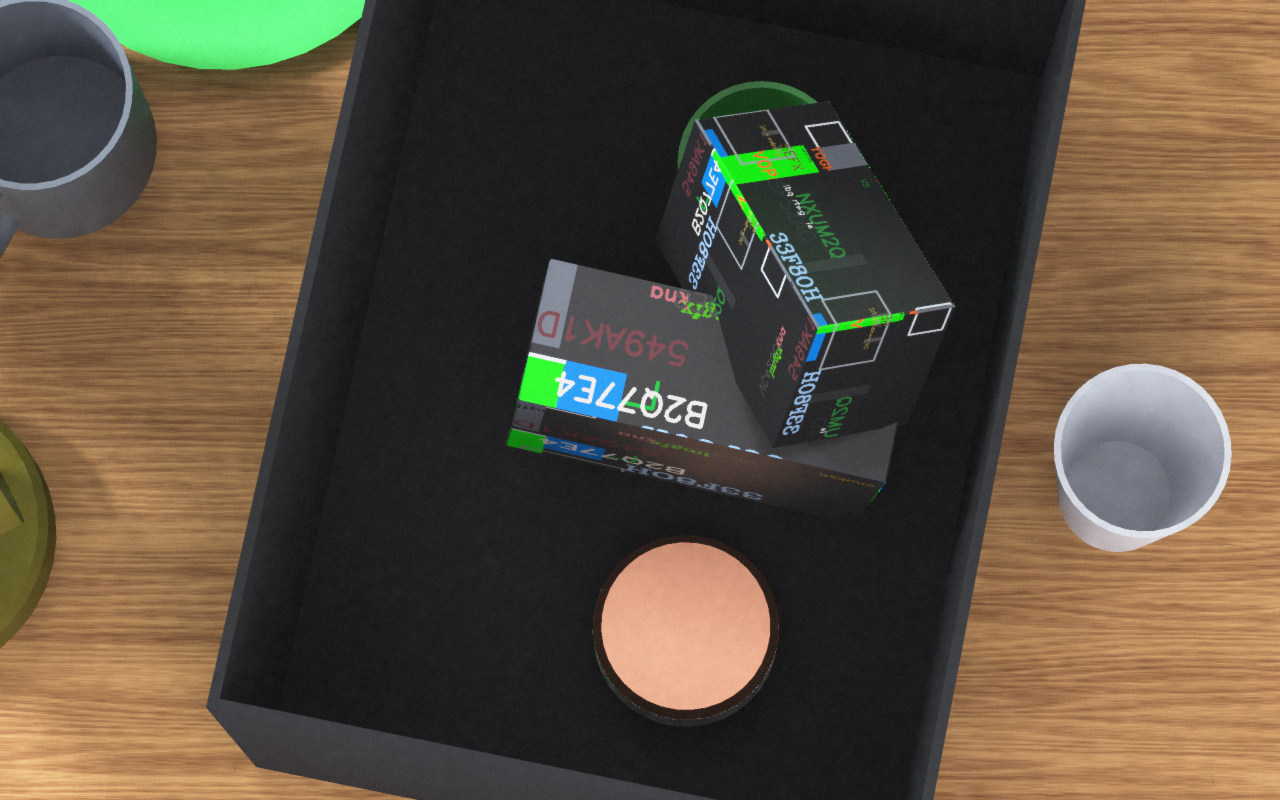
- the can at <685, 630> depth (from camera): 1.94 m.
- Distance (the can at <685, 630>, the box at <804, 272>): 0.23 m.
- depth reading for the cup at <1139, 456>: 1.99 m.
